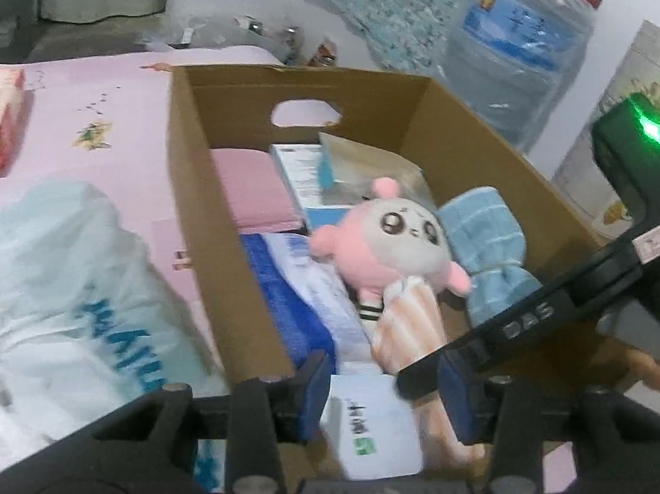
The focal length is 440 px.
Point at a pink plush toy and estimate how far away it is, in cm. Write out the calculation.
Location: (388, 237)
Edge pixels: (354, 289), (438, 223)
Apparent size = √((438 - 354)² + (289 - 223)²) = 107 px
Physical size ≈ 8.5 cm
Depth = focal length × physical size / apparent size = 440 × 8.5 / 107 = 35.0 cm
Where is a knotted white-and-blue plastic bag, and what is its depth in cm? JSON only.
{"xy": [70, 328], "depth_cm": 15.8}
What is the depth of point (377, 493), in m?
0.059
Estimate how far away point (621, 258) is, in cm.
16.7
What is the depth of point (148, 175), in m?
0.377
